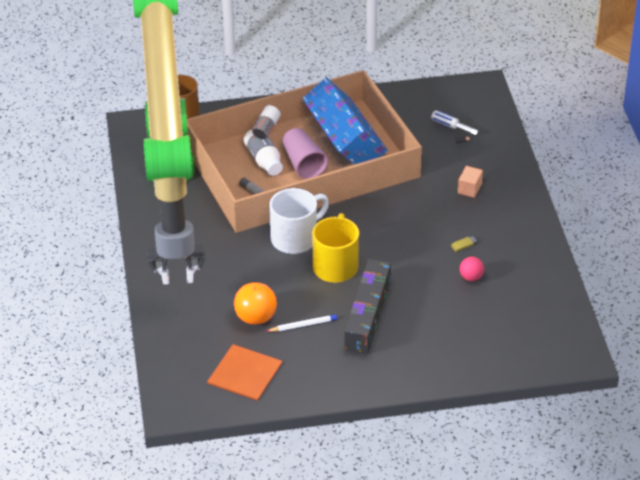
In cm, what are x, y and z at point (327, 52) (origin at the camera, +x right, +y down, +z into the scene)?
(2.0, -50.4, 490.8)

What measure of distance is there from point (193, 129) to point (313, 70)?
136.4 cm

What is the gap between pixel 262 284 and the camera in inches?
125.88

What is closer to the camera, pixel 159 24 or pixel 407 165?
pixel 159 24

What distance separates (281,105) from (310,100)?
0.07 m

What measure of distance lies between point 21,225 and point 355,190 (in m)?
1.26

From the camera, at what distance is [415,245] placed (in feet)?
11.01

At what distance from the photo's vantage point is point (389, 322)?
3212 mm

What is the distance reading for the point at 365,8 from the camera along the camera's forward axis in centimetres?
505.1

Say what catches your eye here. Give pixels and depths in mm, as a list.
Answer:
- block (470, 181): 3429 mm
- mug (294, 219): 3286 mm

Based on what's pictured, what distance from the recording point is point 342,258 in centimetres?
324.9

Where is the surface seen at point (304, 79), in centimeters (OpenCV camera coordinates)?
(-4.1, -42.4, 482.3)

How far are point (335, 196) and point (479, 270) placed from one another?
1.106 ft

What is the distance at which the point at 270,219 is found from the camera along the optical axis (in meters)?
3.40

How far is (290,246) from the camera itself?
3.33m

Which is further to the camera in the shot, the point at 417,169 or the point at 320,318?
the point at 417,169

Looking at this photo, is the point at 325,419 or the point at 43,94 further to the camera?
the point at 43,94

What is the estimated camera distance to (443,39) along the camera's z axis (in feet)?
16.22
